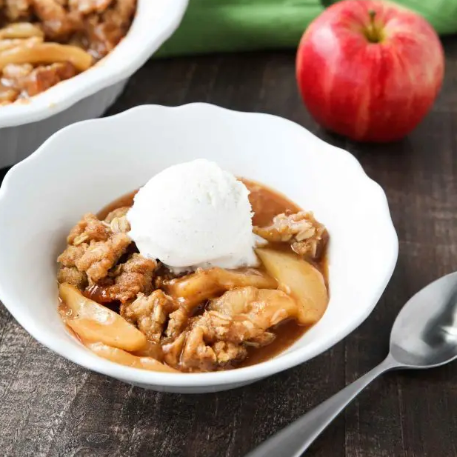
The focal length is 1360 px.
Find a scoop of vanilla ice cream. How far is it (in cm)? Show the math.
Location: (193, 218)
Edges: (131, 206), (251, 229)
Span in the image = sqrt((251 - 131)^2 + (229 - 206)^2) = 122 px
Real span ≈ 5.2 cm
Distance = focal length * real span / span in the image = 1360 * 5.2 / 122 = 58.0 cm
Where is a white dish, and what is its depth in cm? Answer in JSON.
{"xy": [138, 159], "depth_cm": 62.6}
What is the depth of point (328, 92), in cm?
69.1
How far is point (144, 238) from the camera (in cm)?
58.0
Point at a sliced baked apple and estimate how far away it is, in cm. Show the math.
Location: (215, 284)
Edges: (164, 291), (272, 276)
Span in the image = sqrt((272 - 164)^2 + (291 - 276)^2) = 109 px
Real span ≈ 4.6 cm
Distance = focal length * real span / span in the image = 1360 * 4.6 / 109 = 57.4 cm
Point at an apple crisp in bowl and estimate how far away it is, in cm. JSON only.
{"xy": [190, 249], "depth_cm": 57.3}
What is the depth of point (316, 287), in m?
0.575
